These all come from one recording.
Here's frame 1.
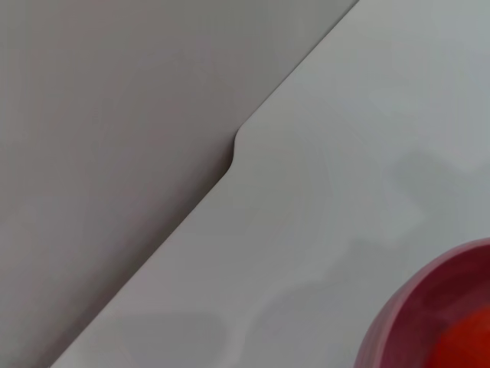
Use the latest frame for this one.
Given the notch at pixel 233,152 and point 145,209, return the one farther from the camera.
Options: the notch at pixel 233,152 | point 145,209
the notch at pixel 233,152
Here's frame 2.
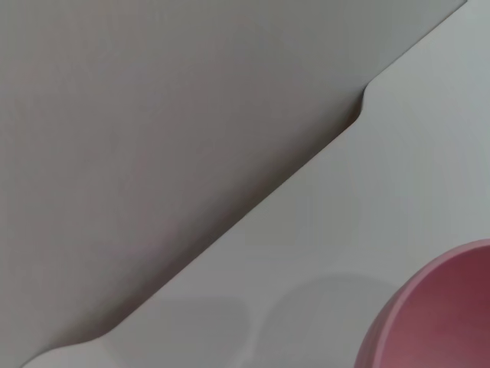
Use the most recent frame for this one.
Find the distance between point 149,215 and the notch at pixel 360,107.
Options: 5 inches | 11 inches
11 inches
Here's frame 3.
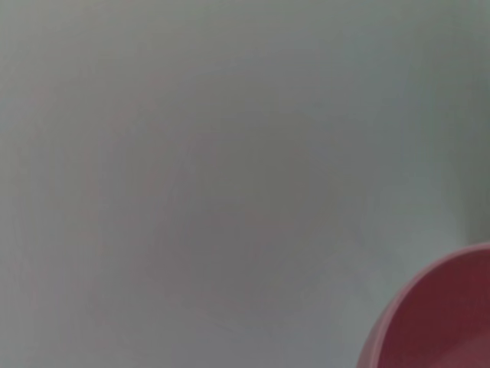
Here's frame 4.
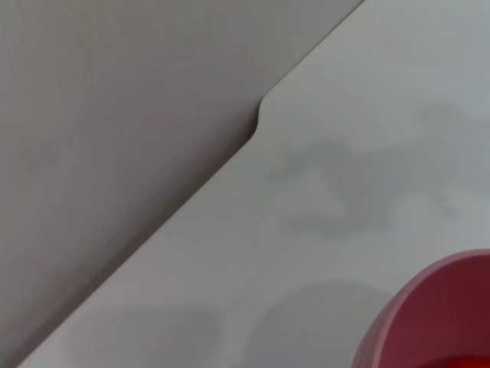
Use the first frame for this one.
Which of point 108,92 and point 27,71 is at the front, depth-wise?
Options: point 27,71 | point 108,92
point 27,71
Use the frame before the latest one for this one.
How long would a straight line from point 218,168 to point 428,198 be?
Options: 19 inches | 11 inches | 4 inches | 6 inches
11 inches
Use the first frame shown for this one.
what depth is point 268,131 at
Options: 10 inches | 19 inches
19 inches
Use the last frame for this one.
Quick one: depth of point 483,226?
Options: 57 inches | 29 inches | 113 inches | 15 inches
15 inches
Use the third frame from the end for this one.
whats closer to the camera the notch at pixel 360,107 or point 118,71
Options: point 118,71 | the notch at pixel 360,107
point 118,71
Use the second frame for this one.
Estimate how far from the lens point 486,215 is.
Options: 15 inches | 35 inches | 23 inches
15 inches
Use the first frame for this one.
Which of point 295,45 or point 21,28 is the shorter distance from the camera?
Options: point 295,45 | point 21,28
point 21,28
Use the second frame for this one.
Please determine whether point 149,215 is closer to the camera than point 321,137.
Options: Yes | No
Yes
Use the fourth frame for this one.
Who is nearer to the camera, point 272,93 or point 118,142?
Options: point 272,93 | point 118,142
point 118,142
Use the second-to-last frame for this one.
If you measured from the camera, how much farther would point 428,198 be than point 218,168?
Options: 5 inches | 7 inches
5 inches
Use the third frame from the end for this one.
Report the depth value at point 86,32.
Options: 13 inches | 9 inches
9 inches
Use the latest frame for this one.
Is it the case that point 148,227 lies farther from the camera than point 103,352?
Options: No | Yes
Yes
